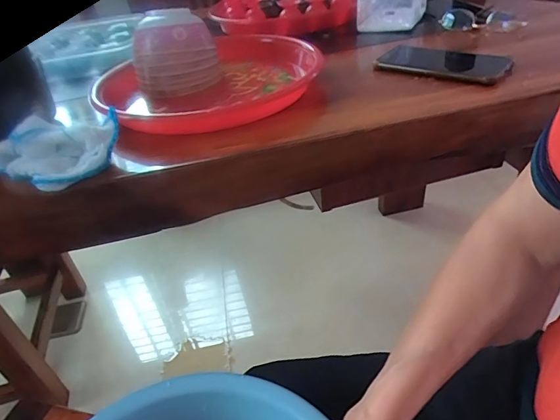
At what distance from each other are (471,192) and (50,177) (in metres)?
1.380

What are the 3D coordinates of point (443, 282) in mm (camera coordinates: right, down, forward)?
(141, 62, 346)

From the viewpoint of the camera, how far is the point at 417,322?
13.27 inches

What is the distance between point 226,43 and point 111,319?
923 mm

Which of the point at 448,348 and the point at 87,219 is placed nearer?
the point at 448,348

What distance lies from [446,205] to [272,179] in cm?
117.9

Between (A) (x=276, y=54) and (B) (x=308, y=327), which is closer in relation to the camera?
(A) (x=276, y=54)

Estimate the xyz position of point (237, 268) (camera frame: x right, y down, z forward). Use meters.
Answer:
(-0.136, 0.189, 1.293)

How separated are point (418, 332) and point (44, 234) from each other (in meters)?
0.366

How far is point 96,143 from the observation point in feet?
1.321

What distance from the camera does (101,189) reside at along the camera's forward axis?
389 millimetres

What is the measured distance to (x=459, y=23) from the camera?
686 mm

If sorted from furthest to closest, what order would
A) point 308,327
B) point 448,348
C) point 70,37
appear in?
point 308,327
point 70,37
point 448,348

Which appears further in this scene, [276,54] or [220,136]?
[276,54]

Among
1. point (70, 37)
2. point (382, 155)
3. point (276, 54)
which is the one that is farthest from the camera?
point (70, 37)

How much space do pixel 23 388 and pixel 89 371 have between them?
186 millimetres

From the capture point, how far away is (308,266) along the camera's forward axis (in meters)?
1.308

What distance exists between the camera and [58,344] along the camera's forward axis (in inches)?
45.47

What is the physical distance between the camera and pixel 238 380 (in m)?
0.408

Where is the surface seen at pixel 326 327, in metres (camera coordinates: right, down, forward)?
(0.145, 0.367, 1.260)

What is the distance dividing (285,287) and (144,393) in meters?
0.879

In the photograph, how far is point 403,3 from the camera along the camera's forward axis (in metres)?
0.678

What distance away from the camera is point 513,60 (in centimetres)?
50.8
